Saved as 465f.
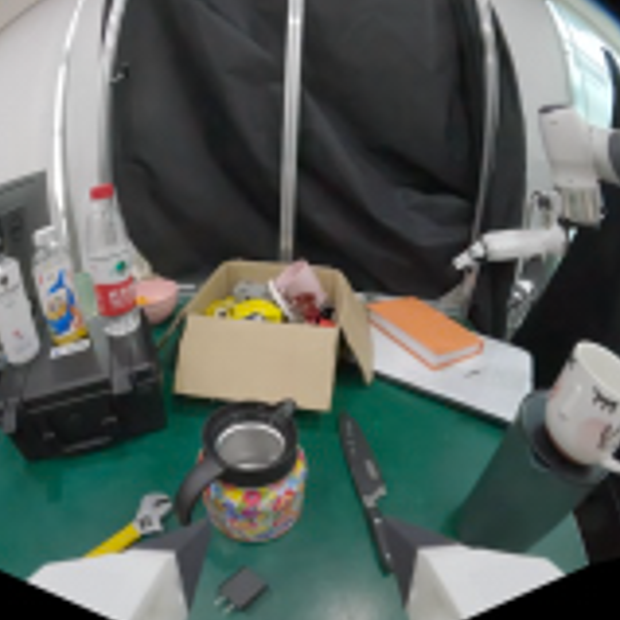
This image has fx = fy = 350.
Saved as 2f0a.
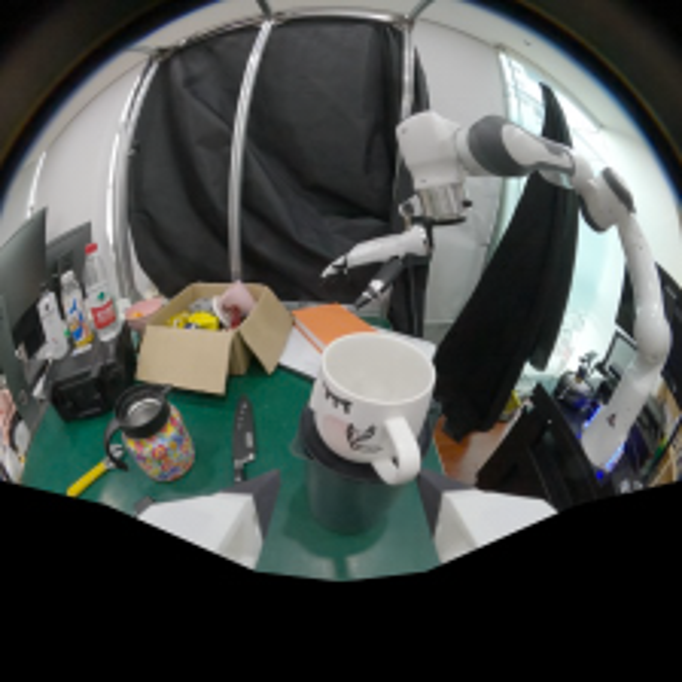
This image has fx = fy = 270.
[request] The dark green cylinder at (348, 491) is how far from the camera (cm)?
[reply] 22.1 cm
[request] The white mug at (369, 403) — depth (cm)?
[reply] 16.5 cm
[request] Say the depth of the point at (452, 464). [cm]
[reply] 117.7 cm
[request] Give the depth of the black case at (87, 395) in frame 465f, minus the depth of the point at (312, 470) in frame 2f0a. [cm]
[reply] 11.7 cm
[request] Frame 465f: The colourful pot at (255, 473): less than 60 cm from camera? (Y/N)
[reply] Y
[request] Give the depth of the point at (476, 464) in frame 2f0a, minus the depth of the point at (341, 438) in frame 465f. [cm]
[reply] 69.9 cm
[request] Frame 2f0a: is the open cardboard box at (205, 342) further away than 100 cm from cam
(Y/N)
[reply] N
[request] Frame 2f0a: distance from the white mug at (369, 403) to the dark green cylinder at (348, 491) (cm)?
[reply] 11.5 cm
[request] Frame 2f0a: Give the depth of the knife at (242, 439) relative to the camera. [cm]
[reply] 41.5 cm
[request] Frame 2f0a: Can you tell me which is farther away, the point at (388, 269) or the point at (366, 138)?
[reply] the point at (366, 138)
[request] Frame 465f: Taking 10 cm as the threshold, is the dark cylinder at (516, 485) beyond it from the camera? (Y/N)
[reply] Y
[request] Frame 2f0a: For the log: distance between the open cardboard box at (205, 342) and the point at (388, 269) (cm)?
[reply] 37.2 cm
